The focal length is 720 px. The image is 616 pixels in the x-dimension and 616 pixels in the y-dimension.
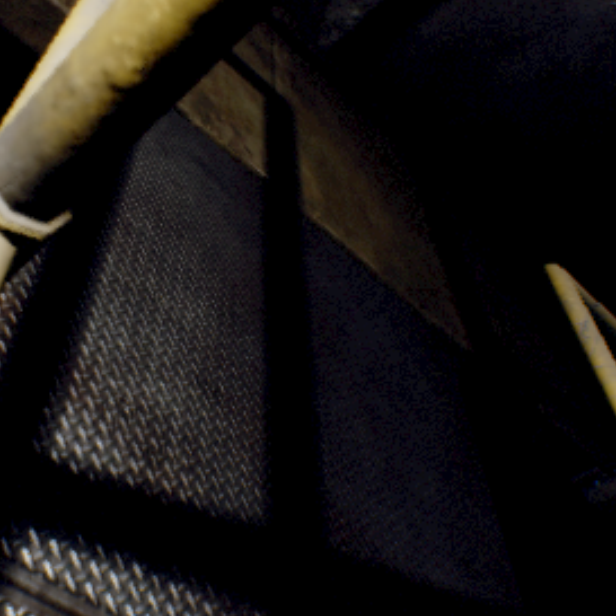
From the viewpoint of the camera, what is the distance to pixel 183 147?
50.1 inches

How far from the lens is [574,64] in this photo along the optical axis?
280 cm

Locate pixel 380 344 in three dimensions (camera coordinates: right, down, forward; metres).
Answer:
(0.12, 0.06, 1.46)

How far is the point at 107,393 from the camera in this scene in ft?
2.64

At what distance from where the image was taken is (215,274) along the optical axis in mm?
1123

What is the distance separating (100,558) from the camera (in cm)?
69

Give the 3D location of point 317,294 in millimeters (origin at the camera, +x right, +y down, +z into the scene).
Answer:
(6, -34, 1366)

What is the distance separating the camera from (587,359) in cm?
146

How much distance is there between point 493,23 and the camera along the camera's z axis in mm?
2667

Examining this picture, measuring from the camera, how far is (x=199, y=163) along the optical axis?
4.22ft

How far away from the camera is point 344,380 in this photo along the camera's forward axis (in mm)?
1264

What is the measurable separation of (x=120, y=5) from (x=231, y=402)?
711 millimetres

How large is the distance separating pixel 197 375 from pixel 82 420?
0.22m

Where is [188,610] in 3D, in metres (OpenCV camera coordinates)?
(-0.12, 0.29, 0.75)
